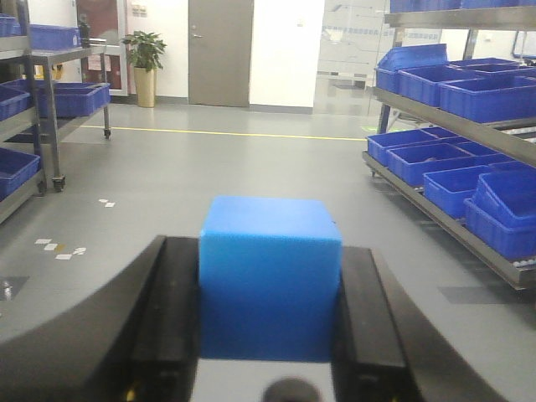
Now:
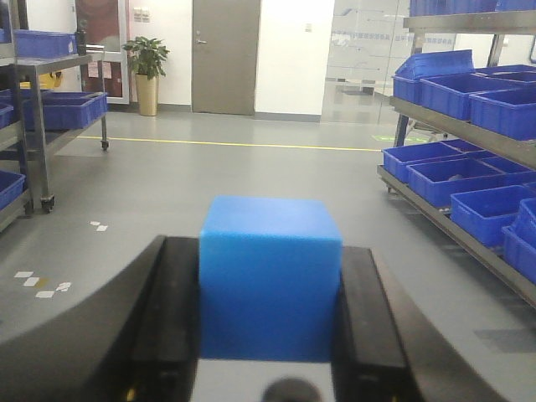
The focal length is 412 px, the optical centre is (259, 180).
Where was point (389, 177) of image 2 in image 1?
[373, 162]
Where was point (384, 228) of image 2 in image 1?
[366, 206]
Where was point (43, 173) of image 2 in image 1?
[55, 155]
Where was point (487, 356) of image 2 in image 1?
[447, 306]
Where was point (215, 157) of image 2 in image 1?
[212, 145]
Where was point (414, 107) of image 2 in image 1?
[394, 96]
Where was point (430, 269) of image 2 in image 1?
[405, 239]
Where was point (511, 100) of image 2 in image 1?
[473, 87]
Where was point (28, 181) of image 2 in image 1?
[41, 162]
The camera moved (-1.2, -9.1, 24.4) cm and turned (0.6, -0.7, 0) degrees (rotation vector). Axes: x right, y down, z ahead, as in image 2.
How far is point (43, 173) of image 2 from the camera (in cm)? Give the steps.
Same point in image 1: (55, 155)
Lens distortion: small
With the camera's turn undone = (55, 155) rotated by (-0.6, 0.7, 0) degrees = (61, 159)
Shift in x = 61 - 43 = 18 px
Pixels from centre = 61 - 259 = -198 px
Depth = (focal length × move right - pixels from centre × move ahead) / shift = (412 × (-1.2) - (-198) × 24.4) / 18 = (-494.4 - (-4831.2)) / 18 = 4336.8 / 18 = 240.9 cm
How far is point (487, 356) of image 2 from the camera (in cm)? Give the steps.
Same point in image 1: (447, 306)
Lens distortion: small
With the camera's turn undone = (447, 306) rotated by (-0.6, 0.7, 0) degrees = (454, 311)
Shift in y = 311 - 356 = -45 px
Pixels from centre = 311 - 180 = 131 px
Depth = (focal length × move down - pixels from centre × move ahead) / shift = (412 × (-9.1) - 131 × 24.4) / (-45) = (-3749.2 - 3196.4) / (-45) = -6945.6 / (-45) = 154.3 cm
